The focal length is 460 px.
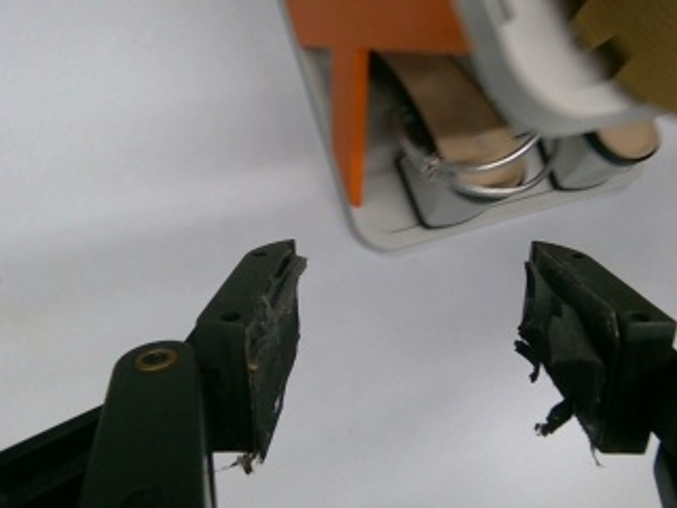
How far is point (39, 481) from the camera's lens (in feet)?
0.21

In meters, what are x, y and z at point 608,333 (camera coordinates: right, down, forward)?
(0.044, 0.013, 0.071)

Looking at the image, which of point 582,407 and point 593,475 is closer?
point 582,407

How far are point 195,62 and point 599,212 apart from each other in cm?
29.9

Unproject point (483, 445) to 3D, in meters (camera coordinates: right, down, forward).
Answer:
(0.088, 0.117, 0.272)

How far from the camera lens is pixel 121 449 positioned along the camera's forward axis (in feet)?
0.18

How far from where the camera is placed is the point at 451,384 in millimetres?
276

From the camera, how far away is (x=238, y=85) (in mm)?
287

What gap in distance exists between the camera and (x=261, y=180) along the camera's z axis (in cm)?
27.7

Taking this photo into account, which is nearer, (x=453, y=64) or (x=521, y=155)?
(x=521, y=155)

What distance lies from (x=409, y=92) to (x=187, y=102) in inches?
5.15

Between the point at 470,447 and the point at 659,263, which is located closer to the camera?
the point at 470,447

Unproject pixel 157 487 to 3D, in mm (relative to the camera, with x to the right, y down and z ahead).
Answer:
(-19, 25, 50)

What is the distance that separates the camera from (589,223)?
12.84 inches

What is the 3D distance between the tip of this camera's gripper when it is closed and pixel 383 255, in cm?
17.3

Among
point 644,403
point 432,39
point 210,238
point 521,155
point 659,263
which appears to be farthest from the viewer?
point 659,263

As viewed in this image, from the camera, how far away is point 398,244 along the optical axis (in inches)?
10.89

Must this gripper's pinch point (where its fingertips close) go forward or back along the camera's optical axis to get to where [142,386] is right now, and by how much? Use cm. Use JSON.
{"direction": "back", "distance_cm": 4.8}

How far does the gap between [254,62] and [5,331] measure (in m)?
0.20

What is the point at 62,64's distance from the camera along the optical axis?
0.27 m

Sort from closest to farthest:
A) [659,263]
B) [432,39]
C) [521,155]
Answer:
1. [432,39]
2. [521,155]
3. [659,263]

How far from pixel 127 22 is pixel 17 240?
140 mm

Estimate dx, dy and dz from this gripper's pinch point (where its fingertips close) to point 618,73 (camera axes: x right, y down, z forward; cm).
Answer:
(6.0, -5.8, 1.0)

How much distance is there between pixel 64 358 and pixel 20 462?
7.79 inches

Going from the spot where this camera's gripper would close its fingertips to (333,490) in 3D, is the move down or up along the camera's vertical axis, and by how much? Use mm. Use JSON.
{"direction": "down", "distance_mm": 121}

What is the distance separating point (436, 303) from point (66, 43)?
262 millimetres

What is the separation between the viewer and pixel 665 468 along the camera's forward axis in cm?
6.6
